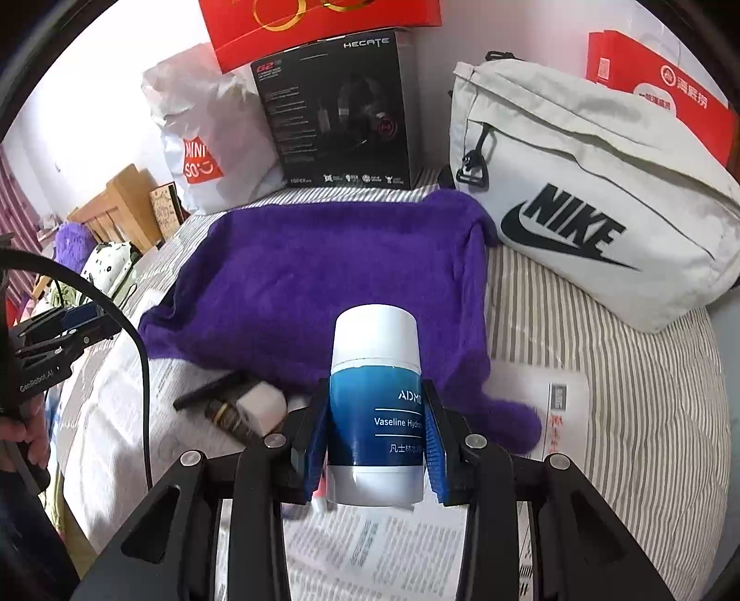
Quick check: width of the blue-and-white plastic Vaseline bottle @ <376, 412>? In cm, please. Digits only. 3
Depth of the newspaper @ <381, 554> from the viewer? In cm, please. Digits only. 13
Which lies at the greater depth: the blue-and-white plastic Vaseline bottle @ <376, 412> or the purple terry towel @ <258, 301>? purple terry towel
